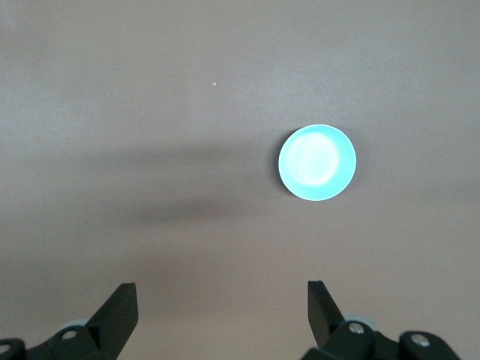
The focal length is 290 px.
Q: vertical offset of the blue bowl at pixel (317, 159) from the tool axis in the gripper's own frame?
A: up 58mm
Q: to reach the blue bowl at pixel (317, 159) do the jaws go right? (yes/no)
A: yes
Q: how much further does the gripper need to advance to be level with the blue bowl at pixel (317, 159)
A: about 331mm
